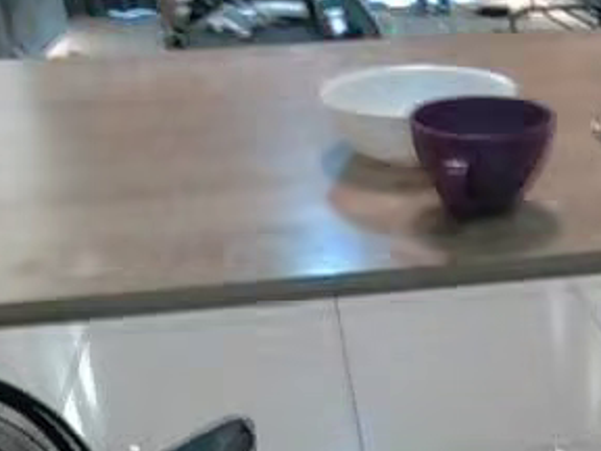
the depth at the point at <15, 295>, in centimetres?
50.2 centimetres
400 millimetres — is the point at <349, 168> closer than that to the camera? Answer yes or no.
No
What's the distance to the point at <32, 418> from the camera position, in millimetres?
686 millimetres
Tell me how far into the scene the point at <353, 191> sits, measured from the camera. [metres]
0.609 metres
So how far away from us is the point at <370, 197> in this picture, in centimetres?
59.5 centimetres
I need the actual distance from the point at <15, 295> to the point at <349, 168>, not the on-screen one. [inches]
10.3 inches
